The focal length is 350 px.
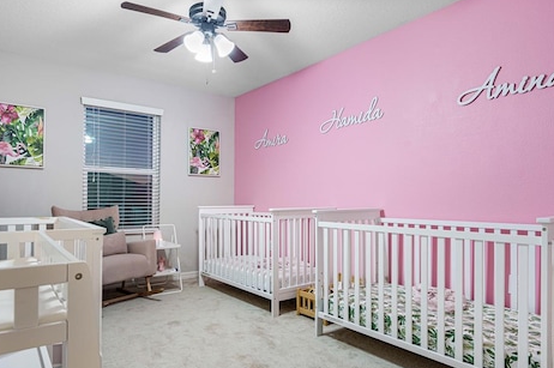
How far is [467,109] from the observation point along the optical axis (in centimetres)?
246

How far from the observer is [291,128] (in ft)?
12.2

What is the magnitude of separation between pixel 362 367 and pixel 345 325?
0.97 feet

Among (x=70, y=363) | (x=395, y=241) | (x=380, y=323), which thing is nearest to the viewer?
(x=70, y=363)

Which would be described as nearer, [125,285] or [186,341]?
[186,341]

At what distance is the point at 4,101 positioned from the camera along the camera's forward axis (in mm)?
2975

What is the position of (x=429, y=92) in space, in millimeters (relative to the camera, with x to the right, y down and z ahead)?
(1092, -652, 2664)

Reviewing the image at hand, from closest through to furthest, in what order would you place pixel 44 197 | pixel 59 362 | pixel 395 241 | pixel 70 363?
pixel 70 363 → pixel 59 362 → pixel 395 241 → pixel 44 197

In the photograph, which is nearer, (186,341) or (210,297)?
(186,341)

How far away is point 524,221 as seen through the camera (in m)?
2.18

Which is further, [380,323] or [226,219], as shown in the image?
[226,219]

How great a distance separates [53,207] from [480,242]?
3.29 m

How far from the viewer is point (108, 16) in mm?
2494

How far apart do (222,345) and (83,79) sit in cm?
290

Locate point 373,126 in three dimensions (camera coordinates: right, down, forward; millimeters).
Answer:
(784, -468, 2995)

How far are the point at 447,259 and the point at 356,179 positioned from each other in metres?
0.94

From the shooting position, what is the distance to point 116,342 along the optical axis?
218 centimetres

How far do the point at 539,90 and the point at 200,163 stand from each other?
317cm

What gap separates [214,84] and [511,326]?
3417 mm

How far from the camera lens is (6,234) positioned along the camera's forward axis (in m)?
1.59

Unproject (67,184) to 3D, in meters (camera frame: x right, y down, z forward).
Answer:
(-2.06, 0.00, 3.29)

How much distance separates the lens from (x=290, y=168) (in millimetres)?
3721

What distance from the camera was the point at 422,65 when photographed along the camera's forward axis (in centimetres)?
271
